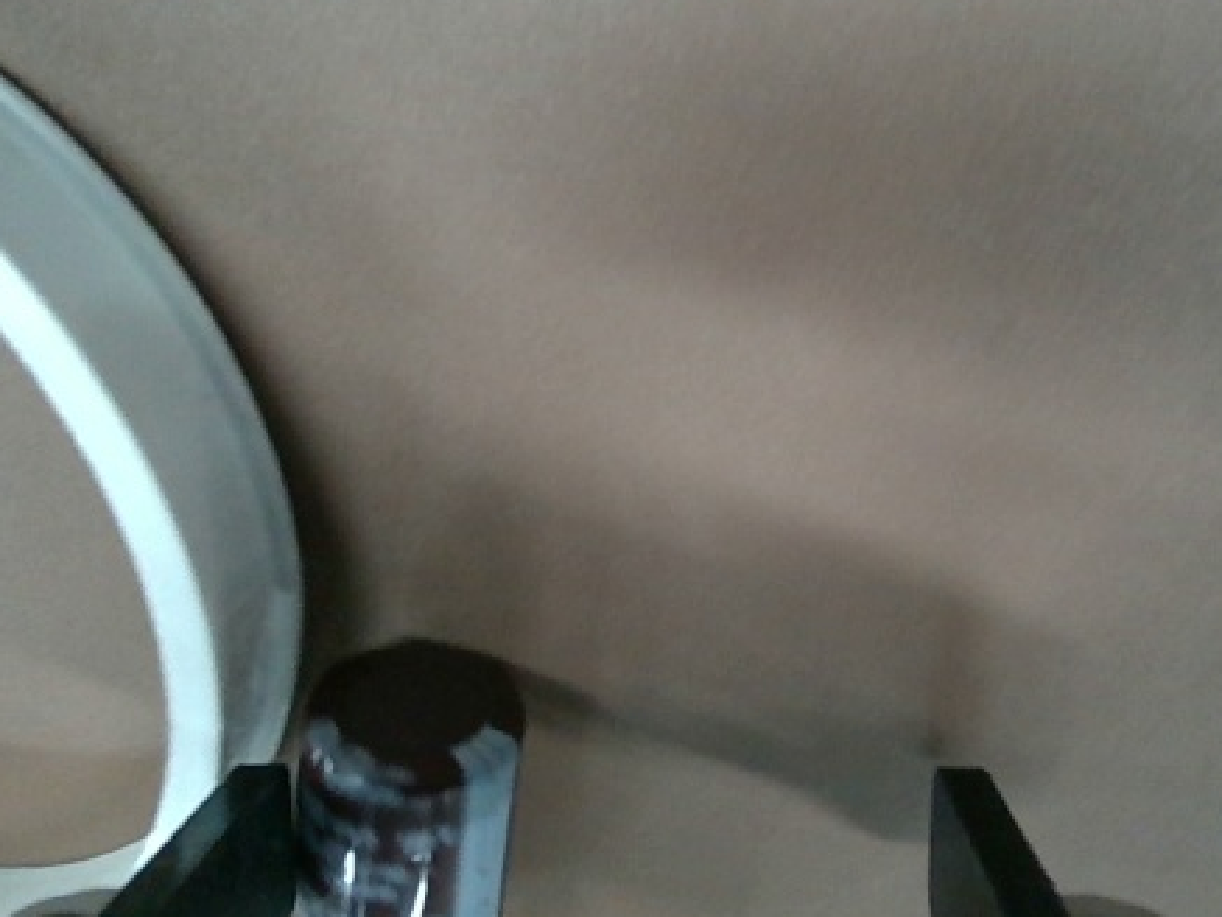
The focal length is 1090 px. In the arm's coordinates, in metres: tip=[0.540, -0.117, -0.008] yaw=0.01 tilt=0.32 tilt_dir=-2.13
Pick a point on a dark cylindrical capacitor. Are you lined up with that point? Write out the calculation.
Dark cylindrical capacitor: pixel (409, 837)
Going straight down, the gripper lands at: (613, 821)
Offset right in the image ≈ -0.019 m
Offset up in the image ≈ 0.019 m
Image right, in the arm's axes = (cos(yaw), sin(yaw)) = (cos(0.01), sin(0.01)) = (1.000, 0.010)
Image up, in the arm's axes = (-sin(yaw), cos(yaw)) = (-0.010, 1.000)
Move = offset right * image right + offset up * image up = -0.019 * (1.000, 0.010) + 0.019 * (-0.010, 1.000) = (-0.019, 0.019) m
Target = tip + move = (0.540, -0.117) + (-0.019, 0.019) = (0.521, -0.098) m
Length of the move = sqrt((-0.019)^2 + 0.019^2) = 0.027 m
Lined up (within 0.02 m)? 0.027 >= 0.02, so no
